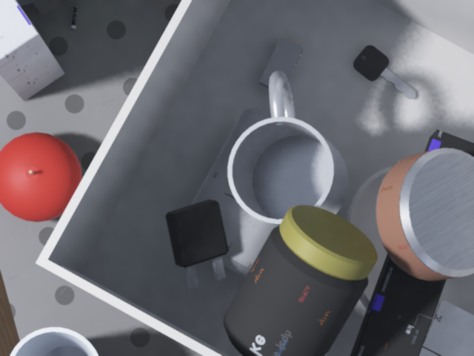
In the real scene, the can at column 429, row 214 and the jar at column 301, row 285 are separated by 0.10 metres, point to point.
The segment joining the key at column 379, row 69 and the plug at column 198, row 238 has a length of 0.21 metres.
The jar at column 301, row 285 appears at a camera distance of 1.09 metres.
